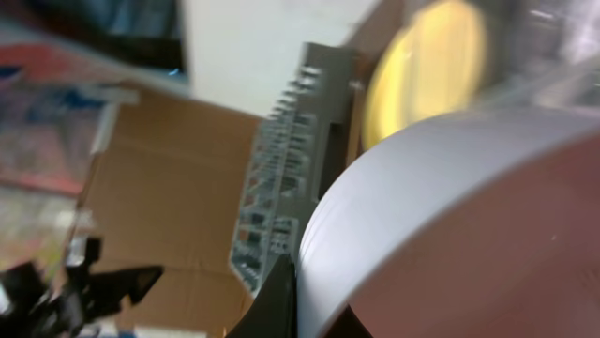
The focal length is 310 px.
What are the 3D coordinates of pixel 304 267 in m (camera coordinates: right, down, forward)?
(0.002, 0.026, 0.078)

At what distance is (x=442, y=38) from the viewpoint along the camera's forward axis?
304 millimetres

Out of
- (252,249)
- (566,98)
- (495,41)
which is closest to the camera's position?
(566,98)

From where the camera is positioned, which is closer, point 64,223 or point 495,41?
point 495,41

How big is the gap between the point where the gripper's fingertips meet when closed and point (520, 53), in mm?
245

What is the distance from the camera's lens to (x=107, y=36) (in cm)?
101.7

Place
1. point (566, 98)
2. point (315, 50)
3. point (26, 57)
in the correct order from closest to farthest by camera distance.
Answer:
point (566, 98), point (315, 50), point (26, 57)

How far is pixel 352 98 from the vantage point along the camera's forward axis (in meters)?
0.535

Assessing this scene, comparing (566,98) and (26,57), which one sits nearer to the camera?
(566,98)

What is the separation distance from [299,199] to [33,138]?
100.2 centimetres

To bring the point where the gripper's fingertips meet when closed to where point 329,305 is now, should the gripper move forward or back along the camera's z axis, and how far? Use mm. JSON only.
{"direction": "back", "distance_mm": 34}

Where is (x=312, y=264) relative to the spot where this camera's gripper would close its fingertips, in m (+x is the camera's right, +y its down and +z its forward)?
(0.004, -0.011, -0.020)

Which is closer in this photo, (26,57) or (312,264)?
(312,264)

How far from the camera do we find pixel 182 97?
1.140m

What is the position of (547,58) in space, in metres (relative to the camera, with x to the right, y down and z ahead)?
(0.171, -0.074, 0.205)

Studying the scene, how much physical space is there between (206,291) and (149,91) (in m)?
0.747

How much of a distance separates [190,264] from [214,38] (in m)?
0.738

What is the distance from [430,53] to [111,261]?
1.088 metres

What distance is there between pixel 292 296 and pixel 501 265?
8.4cm

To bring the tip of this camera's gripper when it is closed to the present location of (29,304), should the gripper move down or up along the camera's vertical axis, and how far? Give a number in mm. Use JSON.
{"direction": "down", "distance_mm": 164}

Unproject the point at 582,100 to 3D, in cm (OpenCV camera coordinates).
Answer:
(15.8, -3.7, 16.7)

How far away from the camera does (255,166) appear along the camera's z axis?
98.8cm

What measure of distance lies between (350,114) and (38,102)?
1078mm

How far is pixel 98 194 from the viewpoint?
1.006 metres

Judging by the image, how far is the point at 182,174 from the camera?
1.093 meters

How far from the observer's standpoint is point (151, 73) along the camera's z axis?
1121mm

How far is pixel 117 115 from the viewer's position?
3.498 feet
